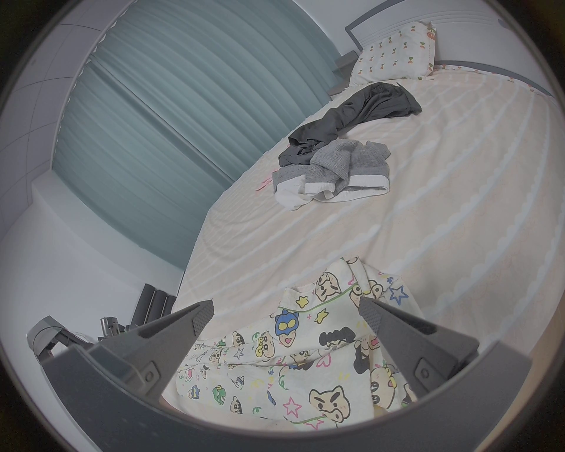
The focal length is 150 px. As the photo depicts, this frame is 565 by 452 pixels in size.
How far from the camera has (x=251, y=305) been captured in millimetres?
318

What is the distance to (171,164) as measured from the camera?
4.207 ft

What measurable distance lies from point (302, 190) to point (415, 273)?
0.29m

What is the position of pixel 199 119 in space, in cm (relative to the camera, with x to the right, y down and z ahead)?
(-75.2, -97.0, 110.0)

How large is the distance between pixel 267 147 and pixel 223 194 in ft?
2.07

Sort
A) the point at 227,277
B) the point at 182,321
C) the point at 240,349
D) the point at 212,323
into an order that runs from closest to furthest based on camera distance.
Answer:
the point at 182,321 < the point at 240,349 < the point at 212,323 < the point at 227,277

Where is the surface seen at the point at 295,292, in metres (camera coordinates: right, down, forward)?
(0.024, 0.116, 0.254)

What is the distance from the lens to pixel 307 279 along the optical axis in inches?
10.42

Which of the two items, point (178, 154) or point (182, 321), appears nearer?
point (182, 321)

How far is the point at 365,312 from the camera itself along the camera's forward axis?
86 millimetres

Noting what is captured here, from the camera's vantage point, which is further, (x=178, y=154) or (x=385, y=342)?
(x=178, y=154)

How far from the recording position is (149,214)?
4.931 ft

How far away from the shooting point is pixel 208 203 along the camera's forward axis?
162.5cm

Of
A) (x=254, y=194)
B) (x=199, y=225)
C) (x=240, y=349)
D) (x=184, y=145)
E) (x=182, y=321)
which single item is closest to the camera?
(x=182, y=321)

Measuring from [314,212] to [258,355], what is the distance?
31.2cm

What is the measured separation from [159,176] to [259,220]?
1554 millimetres

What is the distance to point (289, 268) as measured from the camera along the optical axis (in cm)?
30.9

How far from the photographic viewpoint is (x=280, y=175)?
45.3 centimetres

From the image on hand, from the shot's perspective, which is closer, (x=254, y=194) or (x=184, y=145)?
(x=254, y=194)

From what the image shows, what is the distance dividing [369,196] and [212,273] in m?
0.58

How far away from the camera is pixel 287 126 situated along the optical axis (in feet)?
4.26

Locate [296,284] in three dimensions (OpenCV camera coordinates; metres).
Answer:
(0.026, 0.109, 0.274)

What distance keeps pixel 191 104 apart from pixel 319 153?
1.46 m
